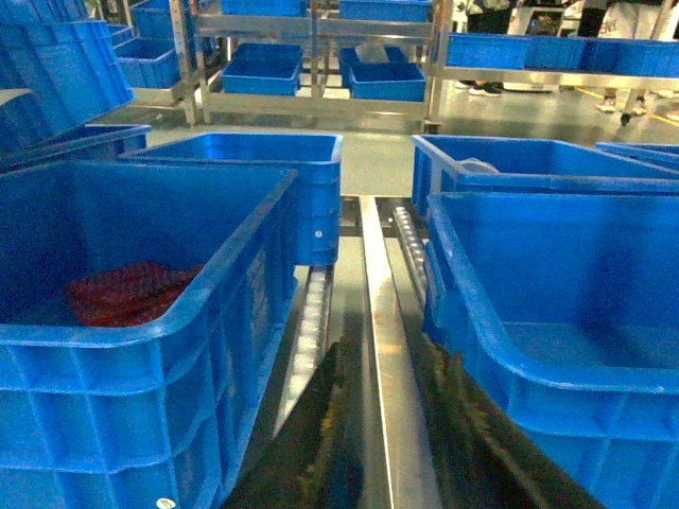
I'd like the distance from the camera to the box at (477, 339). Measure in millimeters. Approx. 213 millimeters.
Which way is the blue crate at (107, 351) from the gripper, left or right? Left.
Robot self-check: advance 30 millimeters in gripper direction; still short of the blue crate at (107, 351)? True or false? True.
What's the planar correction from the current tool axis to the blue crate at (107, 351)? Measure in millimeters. 109 millimeters left; 52 millimeters down.
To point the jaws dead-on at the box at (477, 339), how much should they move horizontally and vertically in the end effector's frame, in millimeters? 56 millimeters right; 70 millimeters down.
